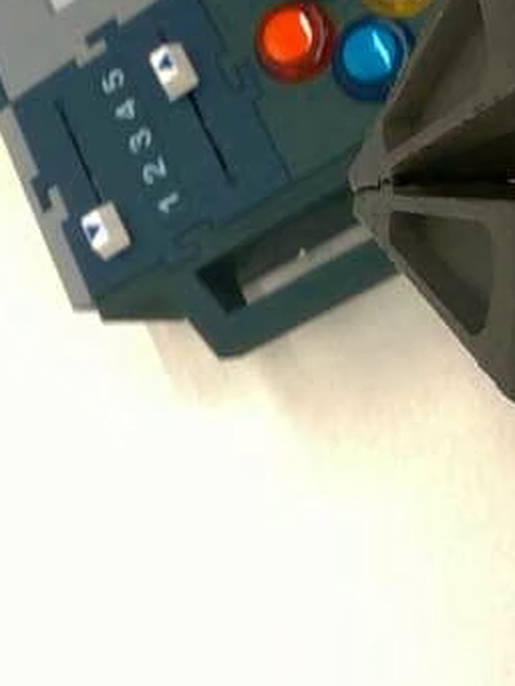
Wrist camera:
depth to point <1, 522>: 488 mm
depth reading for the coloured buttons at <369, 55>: 312 mm
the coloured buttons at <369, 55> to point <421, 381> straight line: 157 mm
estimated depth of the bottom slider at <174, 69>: 333 mm
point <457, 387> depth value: 399 mm
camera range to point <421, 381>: 405 mm
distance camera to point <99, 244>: 347 mm
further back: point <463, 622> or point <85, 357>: point <85, 357>
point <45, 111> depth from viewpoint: 373 mm
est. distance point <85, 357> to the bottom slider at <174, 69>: 186 mm
